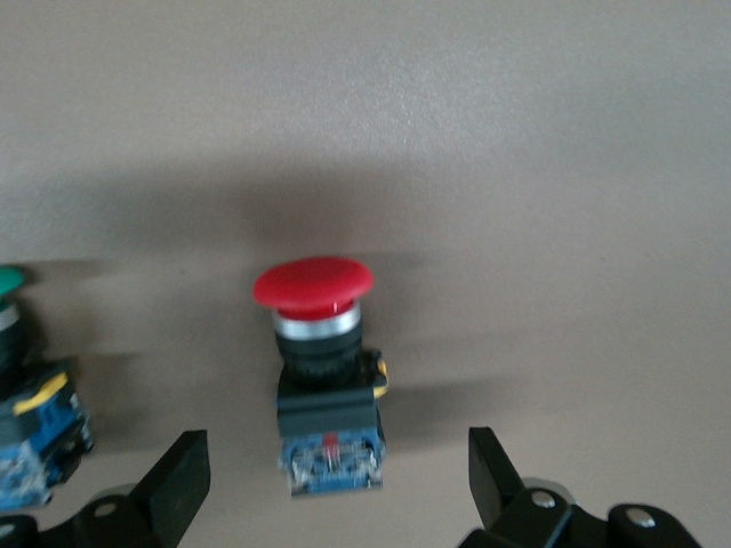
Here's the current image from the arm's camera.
Work out how far the point at <275, 19> is from the camera's viewpoint. Answer in a sentence.
The camera's distance to the point at <275, 19> comes out to 14.1 centimetres.
How far off is the point at <524, 466> from whoever took this picture? Answer in a sentence.
The point at <524, 466> lies at roughly 19.2 centimetres from the camera.
From the camera, how far is the red button? Answer in a sentence. Answer null if you can't see it.
The red button is at a depth of 14.9 centimetres.
